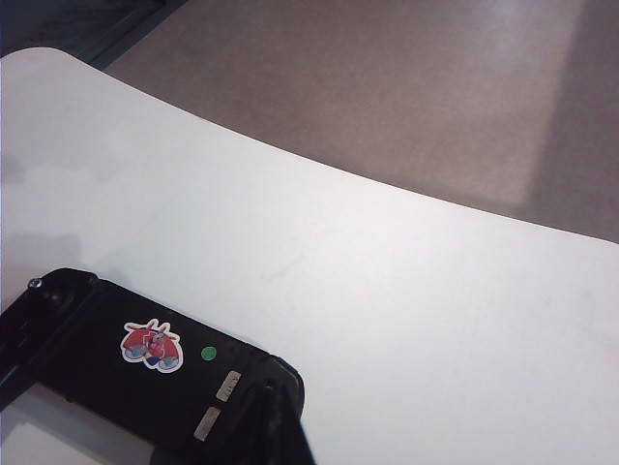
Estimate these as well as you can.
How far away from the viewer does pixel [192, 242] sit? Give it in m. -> 0.380 metres
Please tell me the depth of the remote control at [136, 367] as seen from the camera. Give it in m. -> 0.293 metres
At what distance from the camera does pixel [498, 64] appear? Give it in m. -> 1.802 metres
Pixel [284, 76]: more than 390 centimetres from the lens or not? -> no
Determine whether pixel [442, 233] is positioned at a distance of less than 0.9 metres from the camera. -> yes
